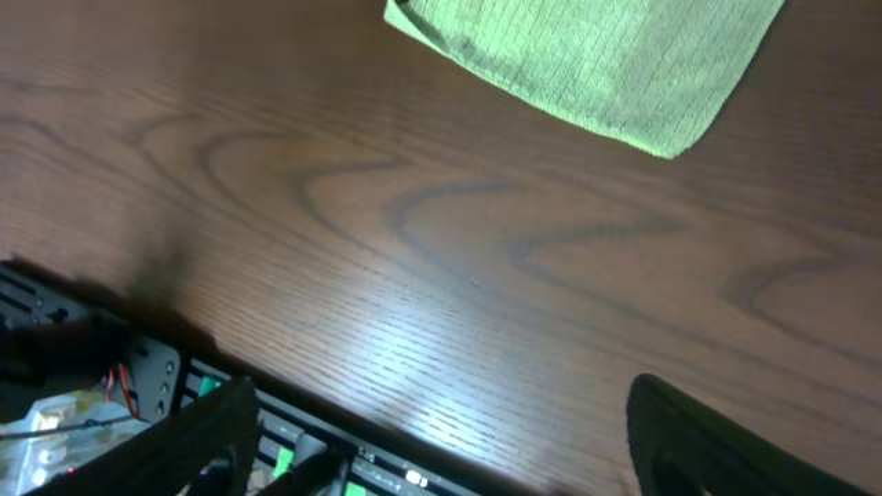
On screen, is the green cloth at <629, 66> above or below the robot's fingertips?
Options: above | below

above

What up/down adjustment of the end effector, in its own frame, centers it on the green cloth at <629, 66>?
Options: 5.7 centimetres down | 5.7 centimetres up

5.7 centimetres up

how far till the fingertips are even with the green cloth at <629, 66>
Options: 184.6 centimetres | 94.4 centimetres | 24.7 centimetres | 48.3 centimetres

24.7 centimetres

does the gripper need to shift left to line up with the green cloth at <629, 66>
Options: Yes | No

No

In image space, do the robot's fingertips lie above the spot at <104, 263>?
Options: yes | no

no

